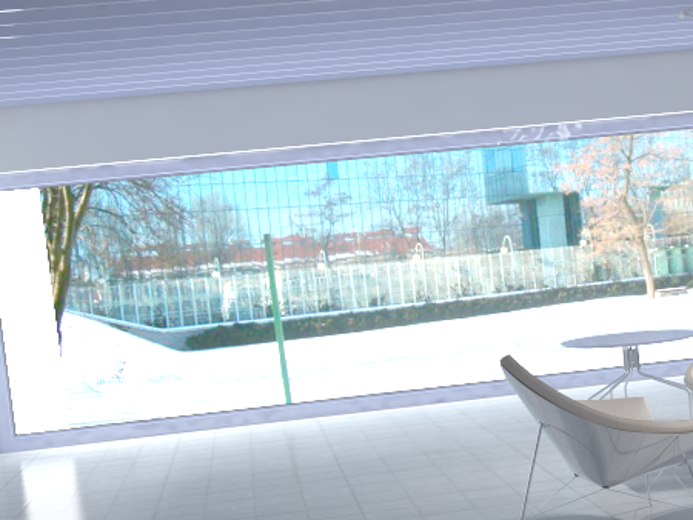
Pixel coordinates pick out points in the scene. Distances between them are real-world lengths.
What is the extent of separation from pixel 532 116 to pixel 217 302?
10.7 feet

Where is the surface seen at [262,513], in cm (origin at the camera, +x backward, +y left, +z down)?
(-659, 41, 123)

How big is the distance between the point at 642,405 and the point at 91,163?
17.5 ft

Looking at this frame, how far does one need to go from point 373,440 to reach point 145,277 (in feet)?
12.3

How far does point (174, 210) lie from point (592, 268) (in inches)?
144

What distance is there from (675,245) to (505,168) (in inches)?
66.0

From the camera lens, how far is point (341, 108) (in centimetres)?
1008

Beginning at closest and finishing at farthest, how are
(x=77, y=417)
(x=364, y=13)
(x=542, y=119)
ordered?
1. (x=364, y=13)
2. (x=542, y=119)
3. (x=77, y=417)

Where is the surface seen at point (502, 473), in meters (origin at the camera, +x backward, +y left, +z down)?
(-6.98, -0.81, 1.10)

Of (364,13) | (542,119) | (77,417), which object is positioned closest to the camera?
(364,13)

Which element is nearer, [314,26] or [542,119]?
[314,26]

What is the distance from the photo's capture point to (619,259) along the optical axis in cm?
1206

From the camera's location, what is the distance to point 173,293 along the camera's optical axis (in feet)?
38.6

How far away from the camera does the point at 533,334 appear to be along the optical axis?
1200 centimetres

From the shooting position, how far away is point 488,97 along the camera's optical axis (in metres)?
10.2

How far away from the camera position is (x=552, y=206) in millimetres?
12012

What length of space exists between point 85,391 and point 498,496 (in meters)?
6.08

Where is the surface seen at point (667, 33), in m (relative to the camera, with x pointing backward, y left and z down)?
(-9.53, -2.22, -1.57)

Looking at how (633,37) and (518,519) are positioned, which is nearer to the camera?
(518,519)

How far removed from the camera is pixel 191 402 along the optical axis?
463 inches

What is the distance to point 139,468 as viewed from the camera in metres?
8.53

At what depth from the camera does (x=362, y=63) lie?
9.38 m

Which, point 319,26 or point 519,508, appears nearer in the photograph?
point 519,508
